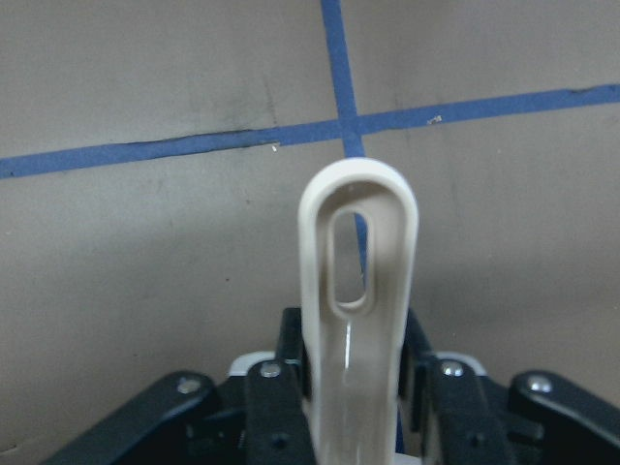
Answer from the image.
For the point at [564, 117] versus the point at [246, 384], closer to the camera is the point at [246, 384].
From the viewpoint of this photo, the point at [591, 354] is 0.23 m away.
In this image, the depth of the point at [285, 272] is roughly 0.23 m.
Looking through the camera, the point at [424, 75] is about 0.23 m away.
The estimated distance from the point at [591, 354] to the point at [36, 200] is 0.29 m.
